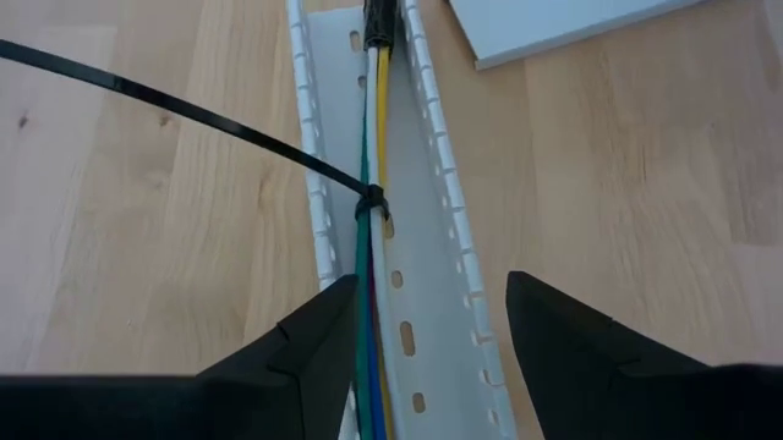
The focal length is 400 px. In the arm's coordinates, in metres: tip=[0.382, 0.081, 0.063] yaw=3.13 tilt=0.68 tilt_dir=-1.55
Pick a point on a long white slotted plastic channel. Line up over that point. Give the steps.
Long white slotted plastic channel: pixel (449, 373)
Where the gripper would land: (424, 314)
Offset right in the image ~ 0.009 m
Offset up in the image ~ -0.023 m
Image right, in the arm's axes = (cos(yaw), sin(yaw)) = (cos(3.13), sin(3.13)) = (-1.000, 0.012)
Image up, in the arm's axes = (-sin(yaw), cos(yaw)) = (-0.012, -1.000)
Move = offset right * image right + offset up * image up = 0.009 * (-1.000, 0.012) + (-0.023) * (-0.012, -1.000) = (-0.009, 0.023) m
New position = tip + move = (0.382, 0.081) + (-0.009, 0.023) = (0.373, 0.104) m
Length of the move = sqrt((-0.009)**2 + 0.023**2) = 0.025 m
Lined up to begin with (within 0.02 m)? 0.025 >= 0.02, so no
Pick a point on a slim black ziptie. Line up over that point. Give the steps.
Slim black ziptie: pixel (140, 93)
Where the gripper would land: (424, 314)
Offset right in the image ~ -0.078 m
Offset up in the image ~ 0.051 m
Image right, in the arm's axes = (cos(yaw), sin(yaw)) = (cos(3.13), sin(3.13)) = (-1.000, 0.012)
Image up, in the arm's axes = (-sin(yaw), cos(yaw)) = (-0.012, -1.000)
Move = offset right * image right + offset up * image up = -0.078 * (-1.000, 0.012) + 0.051 * (-0.012, -1.000) = (0.077, -0.052) m
New position = tip + move = (0.382, 0.081) + (0.077, -0.052) = (0.459, 0.029) m
Length of the move = sqrt(0.077**2 + (-0.052)**2) = 0.093 m
Lined up to begin with (within 0.02 m)? 0.093 >= 0.02, so no
